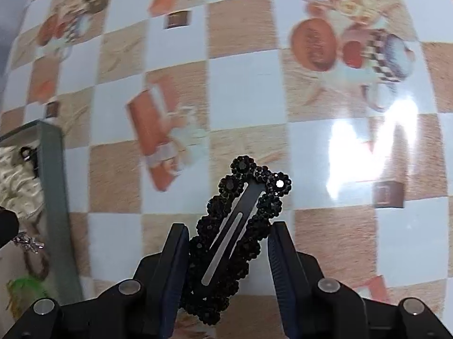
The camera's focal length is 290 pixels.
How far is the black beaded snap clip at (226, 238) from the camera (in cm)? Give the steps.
Real span ~ 3.0 cm
Endpoints: (197, 223), (257, 255)
Apparent span = sqrt((257 - 197)**2 + (255 - 223)**2) = 68 px
Depth = focal length * real span / apparent span = 290 * 3.0 / 68 = 12.8 cm
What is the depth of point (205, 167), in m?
0.235
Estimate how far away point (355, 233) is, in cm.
19.6
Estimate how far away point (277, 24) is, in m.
0.236
